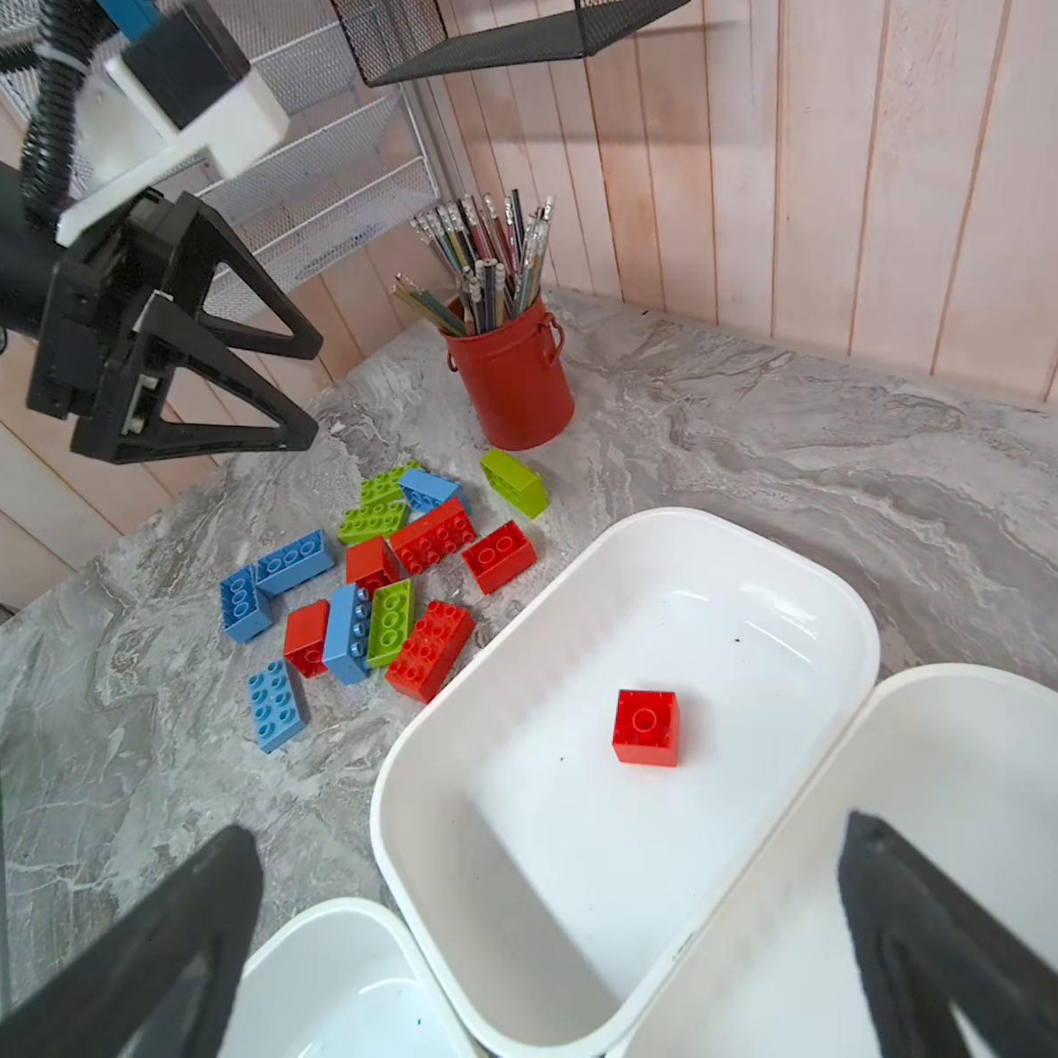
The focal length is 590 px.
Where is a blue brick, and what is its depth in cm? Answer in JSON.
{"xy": [302, 560], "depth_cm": 51.2}
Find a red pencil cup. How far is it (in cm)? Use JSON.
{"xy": [508, 365], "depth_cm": 49.9}
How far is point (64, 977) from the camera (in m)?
0.066
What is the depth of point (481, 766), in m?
0.350
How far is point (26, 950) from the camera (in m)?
0.372
